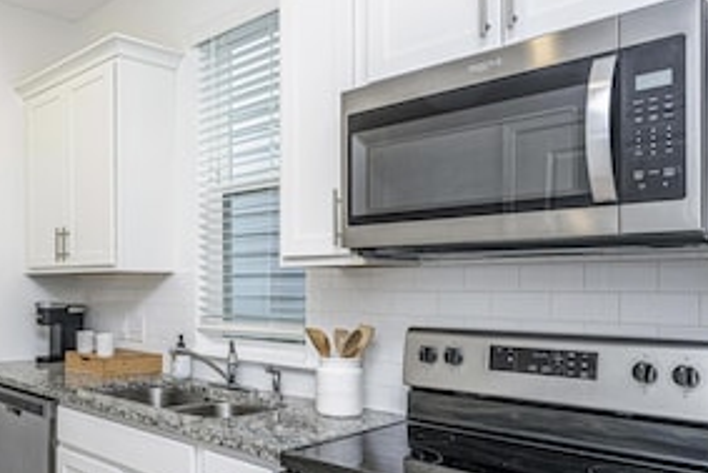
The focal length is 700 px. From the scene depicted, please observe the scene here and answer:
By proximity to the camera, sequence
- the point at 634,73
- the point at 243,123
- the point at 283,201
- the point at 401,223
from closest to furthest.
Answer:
the point at 634,73 < the point at 401,223 < the point at 283,201 < the point at 243,123

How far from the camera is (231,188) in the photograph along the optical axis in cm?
290

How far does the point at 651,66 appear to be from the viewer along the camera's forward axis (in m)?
1.53

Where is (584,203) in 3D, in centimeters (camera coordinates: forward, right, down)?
(159, 44, -6)

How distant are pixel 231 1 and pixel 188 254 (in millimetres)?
1066

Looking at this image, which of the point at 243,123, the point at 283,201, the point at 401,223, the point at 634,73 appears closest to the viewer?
the point at 634,73

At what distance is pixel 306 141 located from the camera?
2.17 m

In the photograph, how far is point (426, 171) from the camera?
1.84m

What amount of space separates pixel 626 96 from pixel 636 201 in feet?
0.68

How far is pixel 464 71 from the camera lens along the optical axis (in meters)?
1.76

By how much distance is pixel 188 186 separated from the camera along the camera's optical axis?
9.97 ft

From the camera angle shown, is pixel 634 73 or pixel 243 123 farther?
pixel 243 123

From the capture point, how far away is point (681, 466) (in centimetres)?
173

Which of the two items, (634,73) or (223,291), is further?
(223,291)

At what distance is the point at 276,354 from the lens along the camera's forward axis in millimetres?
2637

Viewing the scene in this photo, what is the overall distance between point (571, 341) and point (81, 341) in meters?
2.17

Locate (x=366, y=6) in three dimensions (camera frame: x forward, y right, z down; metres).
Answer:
(2.03, 0.01, -0.62)

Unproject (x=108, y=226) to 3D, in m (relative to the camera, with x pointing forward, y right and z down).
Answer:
(2.88, -1.06, -0.05)

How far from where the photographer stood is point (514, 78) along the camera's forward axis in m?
1.69

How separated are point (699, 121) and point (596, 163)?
6.9 inches

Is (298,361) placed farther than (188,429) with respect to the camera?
Yes

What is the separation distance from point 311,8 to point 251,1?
0.74 metres

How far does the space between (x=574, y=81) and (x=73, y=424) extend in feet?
6.26
